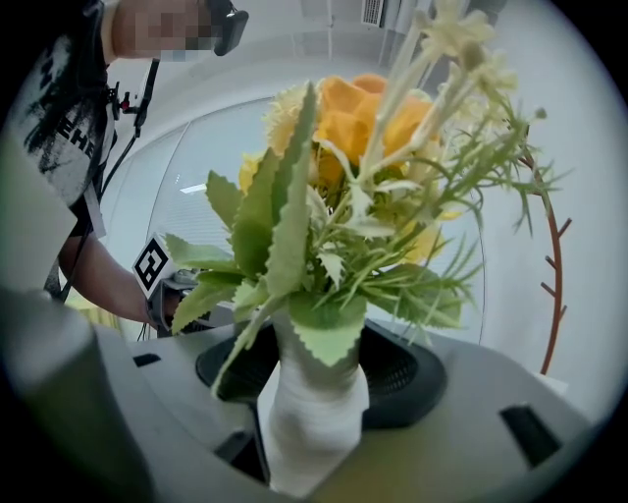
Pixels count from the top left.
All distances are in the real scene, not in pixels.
point (193,178) to point (248,134) straight line:
49.6 centimetres.
viewer distance to point (244,139):
82.9 centimetres.
distance between point (244,139) and point (230,158):
17.7 centimetres.
point (230,158) depth:
80.4 centimetres.
